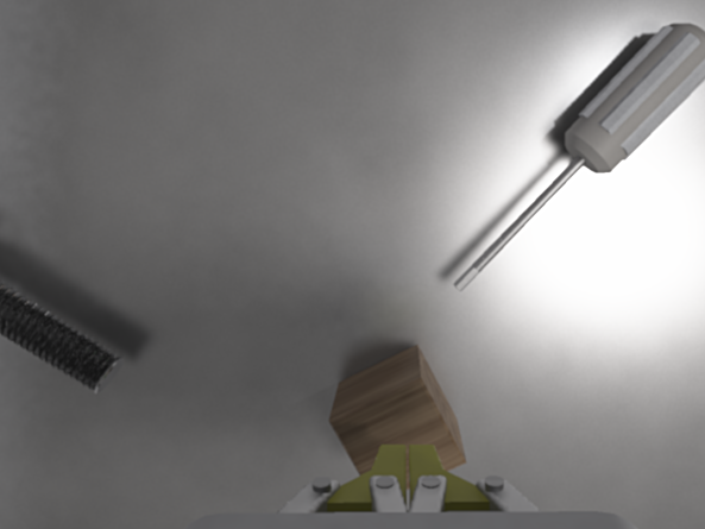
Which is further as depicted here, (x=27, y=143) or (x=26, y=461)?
(x=26, y=461)

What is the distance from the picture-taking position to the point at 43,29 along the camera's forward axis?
0.214m

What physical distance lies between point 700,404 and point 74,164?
0.263 m

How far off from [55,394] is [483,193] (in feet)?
0.623

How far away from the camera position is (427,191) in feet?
0.702

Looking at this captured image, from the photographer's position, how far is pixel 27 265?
0.232m

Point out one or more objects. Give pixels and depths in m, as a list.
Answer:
- cube (395, 411): 0.194 m
- screwdriver (623, 117): 0.182 m

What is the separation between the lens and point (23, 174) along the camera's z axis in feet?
0.739

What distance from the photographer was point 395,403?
193 millimetres

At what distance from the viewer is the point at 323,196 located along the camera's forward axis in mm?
217

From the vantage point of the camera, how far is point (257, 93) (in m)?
0.212

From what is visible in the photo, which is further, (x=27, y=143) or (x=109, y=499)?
(x=109, y=499)

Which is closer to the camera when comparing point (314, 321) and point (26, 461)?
point (314, 321)

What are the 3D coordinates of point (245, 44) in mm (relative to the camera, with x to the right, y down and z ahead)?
(-38, -79, 209)

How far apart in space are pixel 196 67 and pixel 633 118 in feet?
0.504

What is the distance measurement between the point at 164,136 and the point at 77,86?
0.035 metres

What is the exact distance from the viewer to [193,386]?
9.32 inches

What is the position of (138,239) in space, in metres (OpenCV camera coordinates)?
(-0.082, -0.010, 0.227)
